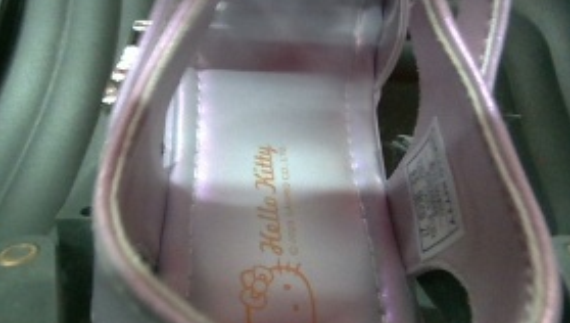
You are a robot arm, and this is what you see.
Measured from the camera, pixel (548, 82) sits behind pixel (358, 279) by 3.6 inches.
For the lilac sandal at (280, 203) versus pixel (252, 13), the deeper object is pixel (252, 13).
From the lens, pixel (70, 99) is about 5.5 inches away.
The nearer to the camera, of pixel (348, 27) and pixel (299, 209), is pixel (299, 209).
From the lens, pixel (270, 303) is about 3.3 inches away.
